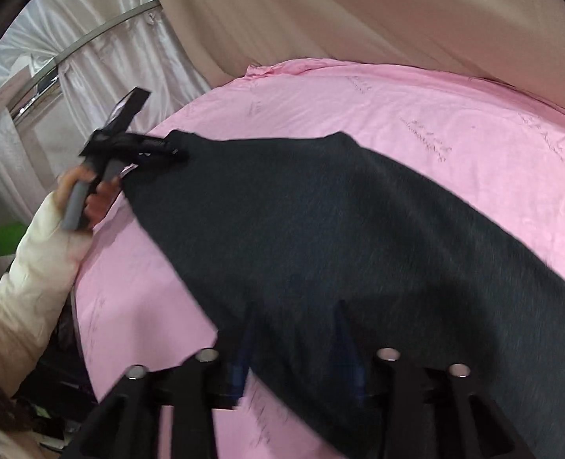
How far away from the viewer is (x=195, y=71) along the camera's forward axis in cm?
68.9

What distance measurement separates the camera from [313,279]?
15.5 cm

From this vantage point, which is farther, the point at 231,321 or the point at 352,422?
the point at 231,321

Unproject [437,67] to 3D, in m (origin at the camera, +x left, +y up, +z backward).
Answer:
(-0.264, 0.294, -0.294)

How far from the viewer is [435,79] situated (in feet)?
0.997

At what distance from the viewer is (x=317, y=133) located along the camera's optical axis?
0.317 m

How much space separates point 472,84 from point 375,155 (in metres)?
0.287

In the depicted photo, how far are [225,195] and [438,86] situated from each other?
39.8 centimetres

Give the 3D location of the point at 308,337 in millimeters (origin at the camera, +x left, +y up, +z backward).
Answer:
(-15, -63, -131)

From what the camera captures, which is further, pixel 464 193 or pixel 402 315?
pixel 464 193

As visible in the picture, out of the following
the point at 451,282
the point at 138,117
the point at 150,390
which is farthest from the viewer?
the point at 138,117

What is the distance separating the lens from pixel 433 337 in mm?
109

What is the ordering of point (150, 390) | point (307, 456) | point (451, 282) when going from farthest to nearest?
point (451, 282), point (307, 456), point (150, 390)

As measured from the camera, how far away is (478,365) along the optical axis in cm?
8.5

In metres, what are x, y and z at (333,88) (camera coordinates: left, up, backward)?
(-0.093, 0.275, -0.410)

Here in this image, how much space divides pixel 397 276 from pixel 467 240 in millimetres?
64

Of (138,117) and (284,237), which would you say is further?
(138,117)

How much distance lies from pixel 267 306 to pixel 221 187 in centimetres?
15.2

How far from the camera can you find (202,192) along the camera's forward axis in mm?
259

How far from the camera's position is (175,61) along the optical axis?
0.630 m

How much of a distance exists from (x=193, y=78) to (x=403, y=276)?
0.892 meters

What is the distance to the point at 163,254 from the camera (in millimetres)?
216

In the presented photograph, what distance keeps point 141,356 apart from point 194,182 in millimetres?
201
